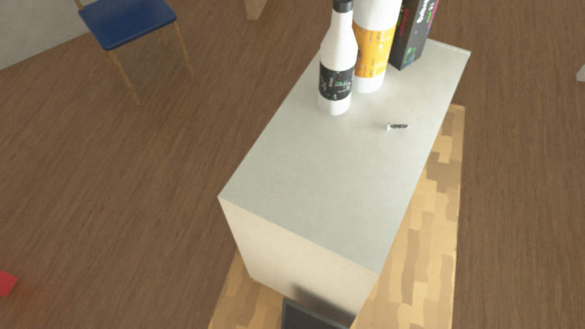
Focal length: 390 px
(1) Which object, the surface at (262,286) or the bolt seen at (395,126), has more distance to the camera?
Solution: the surface at (262,286)
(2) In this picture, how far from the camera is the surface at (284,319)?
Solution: 0.917 meters
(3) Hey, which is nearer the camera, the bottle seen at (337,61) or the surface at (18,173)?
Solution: the bottle seen at (337,61)
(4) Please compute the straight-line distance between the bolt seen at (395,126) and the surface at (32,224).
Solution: 2.065 meters
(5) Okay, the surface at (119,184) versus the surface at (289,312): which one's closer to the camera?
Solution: the surface at (289,312)
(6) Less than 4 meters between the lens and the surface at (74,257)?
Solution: yes
